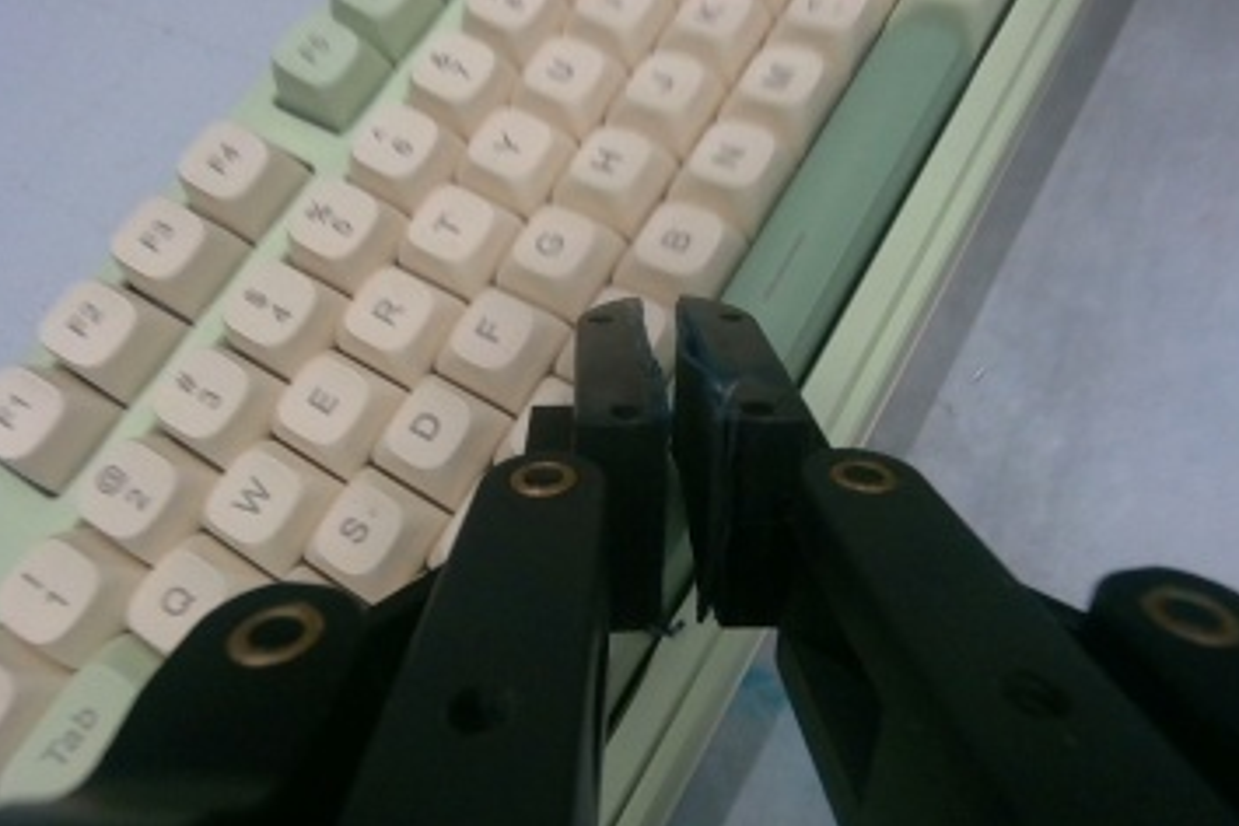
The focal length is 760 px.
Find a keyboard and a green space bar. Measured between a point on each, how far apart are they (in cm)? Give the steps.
Keyboard: pixel (491, 159), depth ≈ 13.8 cm
Green space bar: pixel (792, 281), depth ≈ 12.1 cm
Gap across the image ≈ 5.7 cm
Depth gap = 13.8 − 12.1 = 1.7 cm
Total distance = √(gap across the image² + depth gap²) = √(5.7² + 1.7²) = 5.9 cm
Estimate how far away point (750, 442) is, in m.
0.082
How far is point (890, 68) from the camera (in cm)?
13.4
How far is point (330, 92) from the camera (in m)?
0.147
